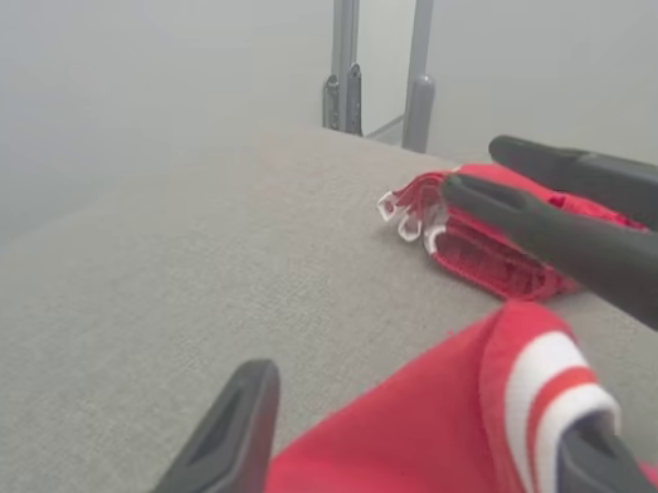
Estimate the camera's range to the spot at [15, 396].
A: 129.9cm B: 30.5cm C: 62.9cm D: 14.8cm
B: 30.5cm
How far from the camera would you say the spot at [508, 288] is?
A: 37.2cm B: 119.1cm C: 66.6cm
A: 37.2cm
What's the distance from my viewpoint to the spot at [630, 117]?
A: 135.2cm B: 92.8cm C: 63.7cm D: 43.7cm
B: 92.8cm
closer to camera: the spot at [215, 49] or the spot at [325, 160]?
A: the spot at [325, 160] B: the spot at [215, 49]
A: the spot at [325, 160]
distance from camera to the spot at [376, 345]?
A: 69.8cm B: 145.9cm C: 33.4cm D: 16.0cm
C: 33.4cm
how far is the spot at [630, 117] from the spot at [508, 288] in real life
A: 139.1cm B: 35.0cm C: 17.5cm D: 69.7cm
D: 69.7cm
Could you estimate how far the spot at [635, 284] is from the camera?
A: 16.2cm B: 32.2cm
A: 16.2cm
